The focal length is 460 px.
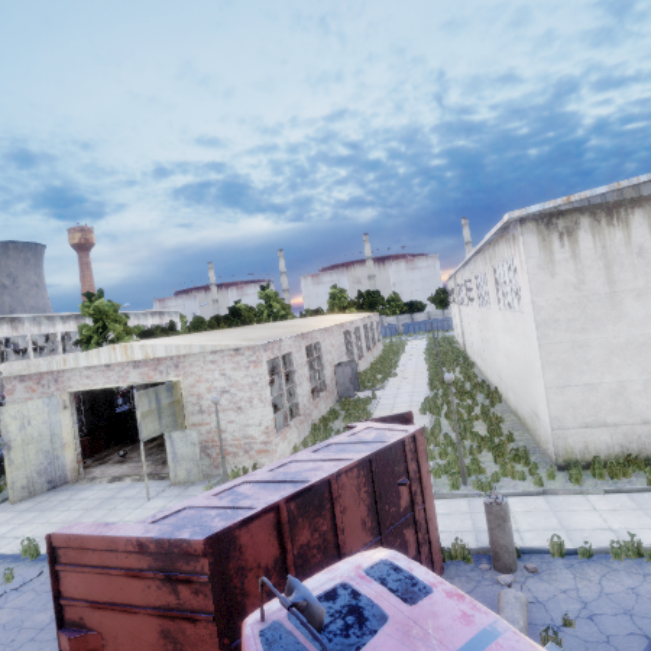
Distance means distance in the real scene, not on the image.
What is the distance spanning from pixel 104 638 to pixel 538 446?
49.7 feet

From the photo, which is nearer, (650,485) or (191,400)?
(650,485)

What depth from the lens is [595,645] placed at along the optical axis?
308 inches

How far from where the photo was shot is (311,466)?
846cm

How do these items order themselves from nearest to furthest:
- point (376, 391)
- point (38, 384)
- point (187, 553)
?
point (187, 553)
point (38, 384)
point (376, 391)

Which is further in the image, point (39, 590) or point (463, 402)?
point (463, 402)

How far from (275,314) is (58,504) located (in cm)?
5221

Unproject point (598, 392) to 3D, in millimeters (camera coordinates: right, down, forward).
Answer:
(8238, 2032, 14637)

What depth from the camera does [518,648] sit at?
3.78m

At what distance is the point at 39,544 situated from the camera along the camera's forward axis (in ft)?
46.2

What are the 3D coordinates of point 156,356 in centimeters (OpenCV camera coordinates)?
(-697, 128, 1875)

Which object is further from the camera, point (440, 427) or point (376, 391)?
point (376, 391)

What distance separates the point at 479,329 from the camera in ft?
103

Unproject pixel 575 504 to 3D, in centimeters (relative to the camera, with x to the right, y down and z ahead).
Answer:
(648, 466, 1269)

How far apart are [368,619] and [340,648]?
16.0 inches

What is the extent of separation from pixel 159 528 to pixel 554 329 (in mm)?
12833

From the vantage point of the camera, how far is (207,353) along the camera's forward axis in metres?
18.5

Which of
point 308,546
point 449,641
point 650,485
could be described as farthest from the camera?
point 650,485

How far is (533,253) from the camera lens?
14.8 m

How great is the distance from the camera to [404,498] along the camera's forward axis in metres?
9.41

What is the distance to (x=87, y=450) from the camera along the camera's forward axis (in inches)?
932

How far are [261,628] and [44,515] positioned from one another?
16378 mm

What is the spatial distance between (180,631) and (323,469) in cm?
315
